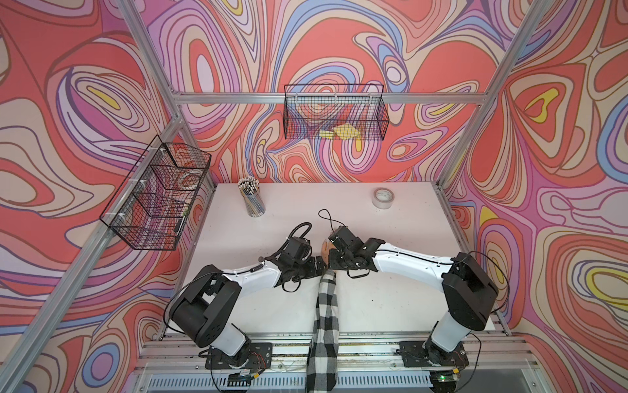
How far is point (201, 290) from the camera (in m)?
0.466
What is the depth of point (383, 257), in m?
0.588
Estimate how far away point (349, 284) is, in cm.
90.2
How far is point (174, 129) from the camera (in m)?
0.892
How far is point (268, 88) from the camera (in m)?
0.912
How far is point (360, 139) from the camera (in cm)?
108.8
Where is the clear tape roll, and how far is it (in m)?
(383, 198), 1.162 m
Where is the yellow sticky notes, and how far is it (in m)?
(346, 131), 0.931 m
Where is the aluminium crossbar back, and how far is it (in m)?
(177, 98), 0.895 m
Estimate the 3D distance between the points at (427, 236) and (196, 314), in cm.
91.5
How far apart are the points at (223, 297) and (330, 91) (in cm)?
80.9
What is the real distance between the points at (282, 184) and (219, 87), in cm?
52.4
